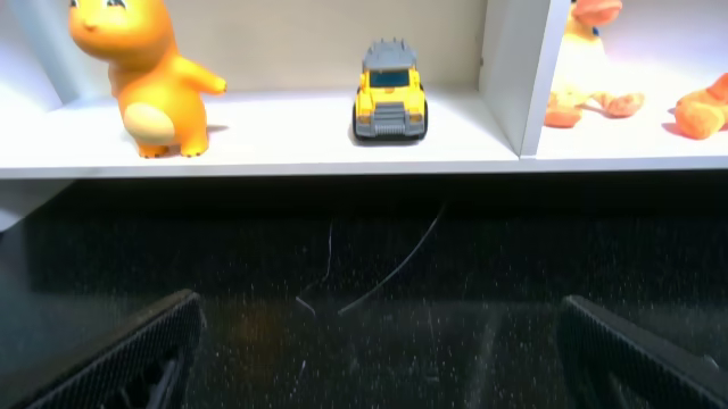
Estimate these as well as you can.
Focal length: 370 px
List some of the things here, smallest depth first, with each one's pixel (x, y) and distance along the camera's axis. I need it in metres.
1. orange dinosaur figurine: [157, 91], 0.296 m
2. orange dinosaur figurine: [700, 115], 0.302 m
3. yellow toy truck: [390, 102], 0.305 m
4. plush duck toy: [581, 72], 0.343 m

